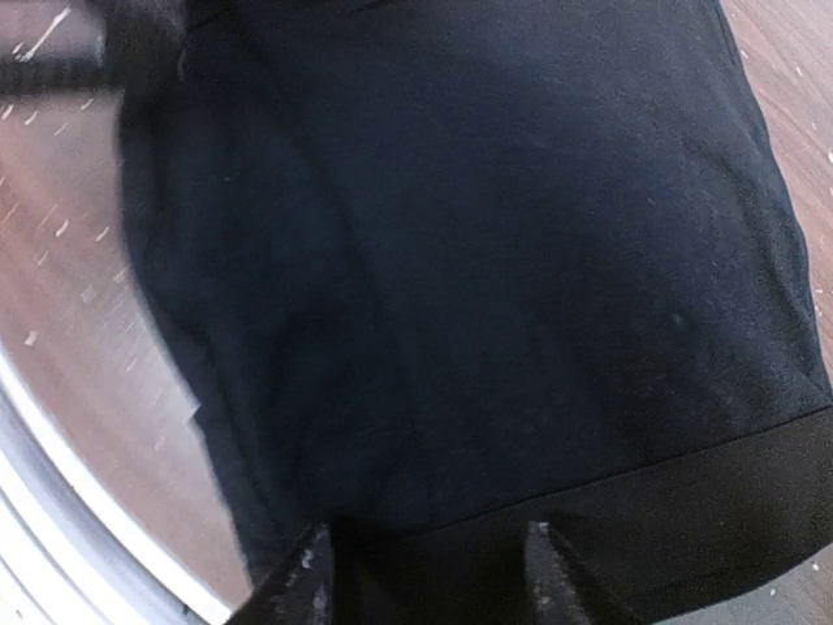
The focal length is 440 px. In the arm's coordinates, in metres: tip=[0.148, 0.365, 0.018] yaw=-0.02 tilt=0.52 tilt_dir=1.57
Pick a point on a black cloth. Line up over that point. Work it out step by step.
Black cloth: pixel (470, 254)
Going straight down, the gripper lands at: (429, 547)
Error right in the image ≈ 0.011 m
Error up in the image ≈ 0.067 m
Image right, in the arm's axes = (cos(yaw), sin(yaw)) = (cos(-0.02), sin(-0.02)) = (1.000, -0.020)
Image up, in the arm's axes = (-sin(yaw), cos(yaw)) = (0.020, 1.000)
Move = error right * image right + error up * image up = 0.011 * (1.000, -0.020) + 0.067 * (0.020, 1.000) = (0.012, 0.067) m
Goal = tip + move = (0.148, 0.365) + (0.012, 0.067) = (0.160, 0.432) m
Length of the move = sqrt(0.012^2 + 0.067^2) = 0.068 m
Lined up before the move (within 0.02 m)? 0.068 >= 0.02, so no
